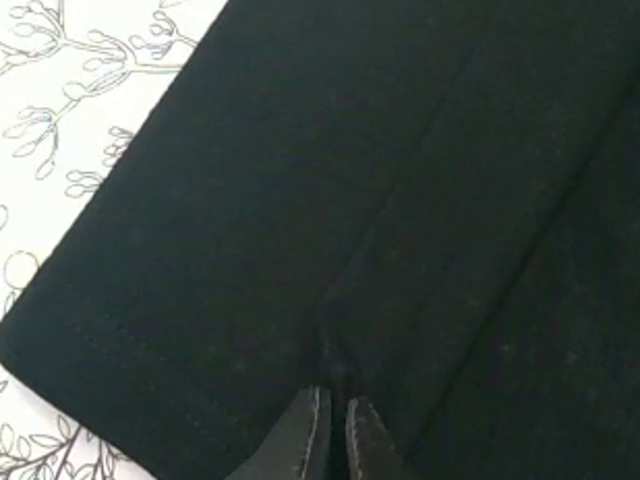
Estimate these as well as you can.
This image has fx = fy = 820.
**Question:** How far back from the lens is point <622, 17>? Tell me briefly.
**Answer:** Point <622, 17> sits 16.7 cm from the camera.

**Question:** Looking at this photo, what's the depth of point <139, 226>? Tell me briefly.
**Answer:** Point <139, 226> lies at roughly 18.0 cm from the camera.

**Question:** Work out which of point <1, 191> and point <489, 363> is closer to the camera. Answer in a sentence.
**Answer:** Comparing point <1, 191> and point <489, 363>, the smaller distance from the camera belongs to point <489, 363>.

**Question:** Tell me the distance from the viewpoint to point <280, 17>. Answer in a sentence.
**Answer:** From the viewpoint of this photo, point <280, 17> is 18.3 cm away.

**Question:** What's the camera's distance to point <612, 367>? Tell me briefly.
**Answer:** The scene depth at point <612, 367> is 15.7 cm.

**Question:** need distance point <280, 17> to point <612, 367>
Answer in a sentence.
**Answer:** Measured point to point, point <280, 17> and point <612, 367> are 10.2 cm apart.

